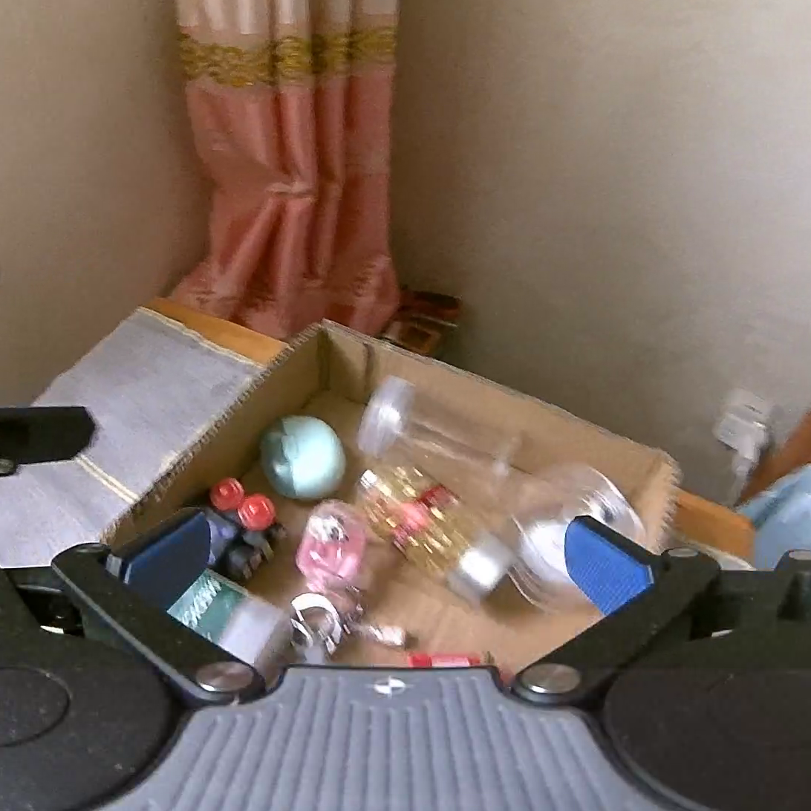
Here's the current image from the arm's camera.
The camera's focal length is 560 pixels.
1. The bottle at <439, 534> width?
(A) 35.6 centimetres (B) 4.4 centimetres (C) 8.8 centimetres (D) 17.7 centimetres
(B)
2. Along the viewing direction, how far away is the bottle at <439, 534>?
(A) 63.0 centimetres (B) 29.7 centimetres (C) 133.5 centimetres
(B)
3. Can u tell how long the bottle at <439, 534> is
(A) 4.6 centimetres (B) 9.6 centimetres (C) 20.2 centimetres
(B)
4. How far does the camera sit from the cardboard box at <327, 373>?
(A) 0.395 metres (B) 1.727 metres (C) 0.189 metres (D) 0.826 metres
(A)
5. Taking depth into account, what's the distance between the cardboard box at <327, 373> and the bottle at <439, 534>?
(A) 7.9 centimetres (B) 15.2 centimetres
(B)
